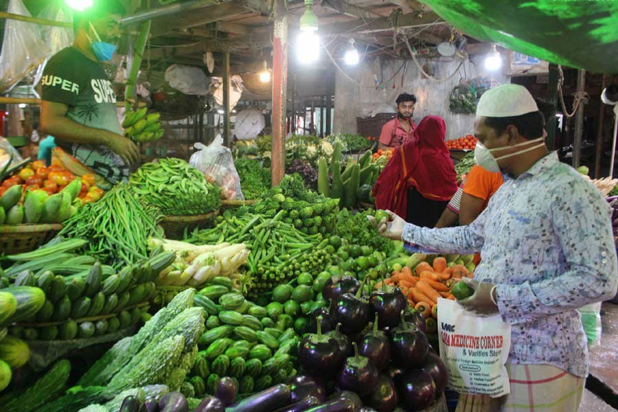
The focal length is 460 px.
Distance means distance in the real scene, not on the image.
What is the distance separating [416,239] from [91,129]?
2.31m

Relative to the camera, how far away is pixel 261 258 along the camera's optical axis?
3088 millimetres

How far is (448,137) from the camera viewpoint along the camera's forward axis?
1058 cm

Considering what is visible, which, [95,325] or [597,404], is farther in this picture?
[597,404]

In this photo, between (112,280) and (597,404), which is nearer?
(112,280)

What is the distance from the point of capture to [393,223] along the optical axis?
291cm

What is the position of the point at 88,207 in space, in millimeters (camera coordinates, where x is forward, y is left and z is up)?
(2758, 1325, -6)

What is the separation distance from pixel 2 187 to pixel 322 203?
2257 millimetres

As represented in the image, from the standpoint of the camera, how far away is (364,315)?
2.12m

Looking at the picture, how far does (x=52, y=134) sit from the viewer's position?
10.2 feet

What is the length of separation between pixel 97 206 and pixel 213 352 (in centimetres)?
133

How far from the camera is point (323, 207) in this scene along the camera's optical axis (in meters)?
3.81

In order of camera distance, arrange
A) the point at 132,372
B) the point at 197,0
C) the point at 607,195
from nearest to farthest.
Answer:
1. the point at 132,372
2. the point at 197,0
3. the point at 607,195

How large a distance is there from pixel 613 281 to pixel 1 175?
3.10m

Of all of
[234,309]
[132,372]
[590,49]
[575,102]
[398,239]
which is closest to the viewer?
[590,49]

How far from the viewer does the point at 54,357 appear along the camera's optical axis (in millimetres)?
1828

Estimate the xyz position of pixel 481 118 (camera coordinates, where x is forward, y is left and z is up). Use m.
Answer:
(2.05, -0.77, 0.39)

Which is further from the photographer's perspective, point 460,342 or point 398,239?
point 398,239

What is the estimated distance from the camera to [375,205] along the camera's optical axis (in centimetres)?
520

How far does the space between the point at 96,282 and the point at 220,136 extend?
9.55 ft

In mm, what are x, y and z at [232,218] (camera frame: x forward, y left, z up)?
(3629, 607, -101)

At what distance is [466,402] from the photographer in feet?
7.38

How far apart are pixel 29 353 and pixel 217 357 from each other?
2.33ft
